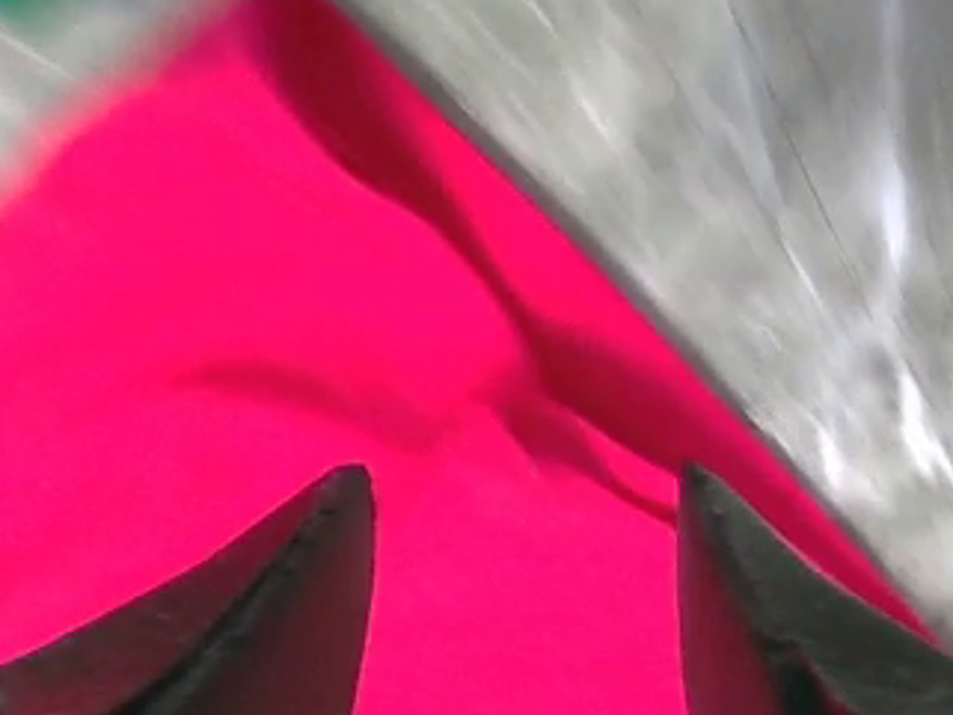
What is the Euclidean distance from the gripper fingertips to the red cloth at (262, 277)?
8 cm
